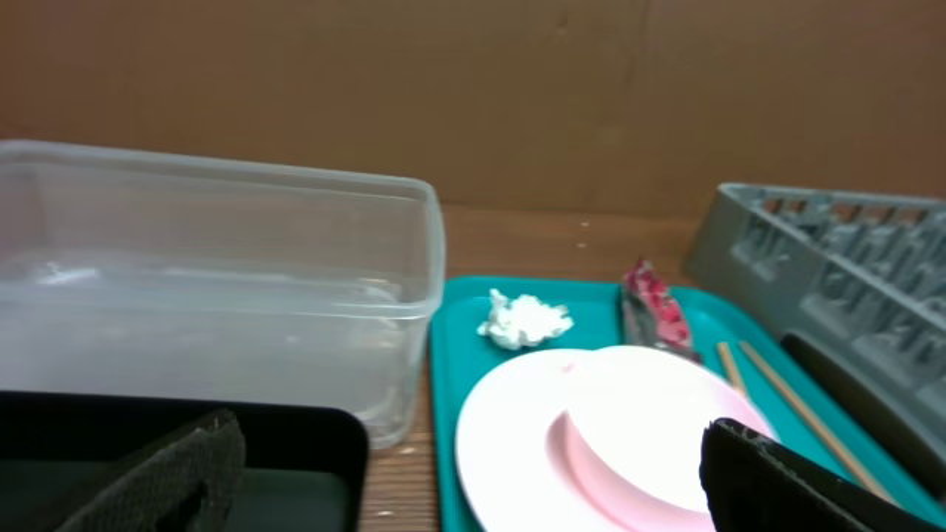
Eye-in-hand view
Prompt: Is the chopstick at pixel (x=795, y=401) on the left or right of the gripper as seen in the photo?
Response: right

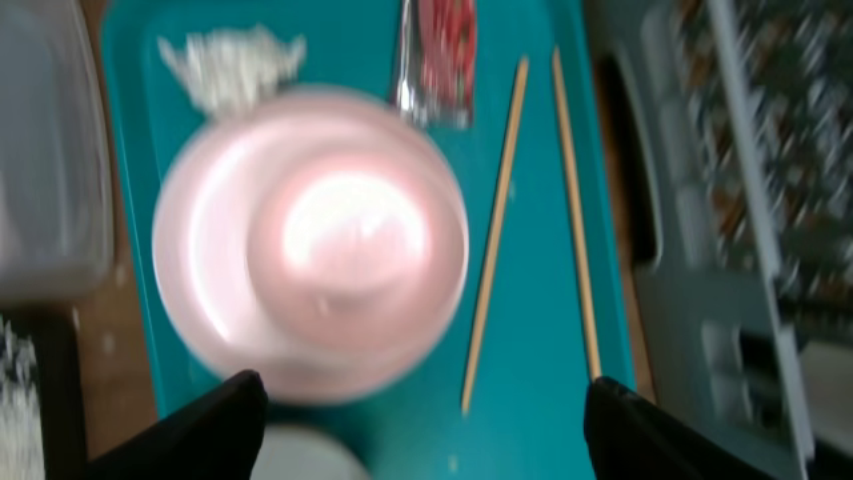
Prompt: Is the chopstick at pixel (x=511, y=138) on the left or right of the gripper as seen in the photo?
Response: right

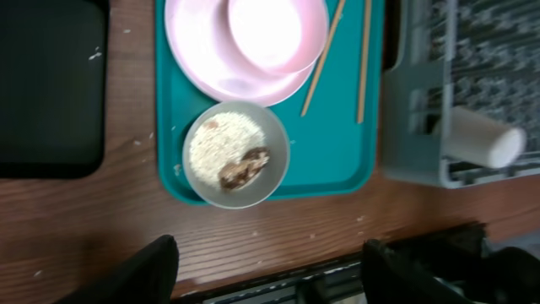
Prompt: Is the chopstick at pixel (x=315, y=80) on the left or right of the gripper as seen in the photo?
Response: right

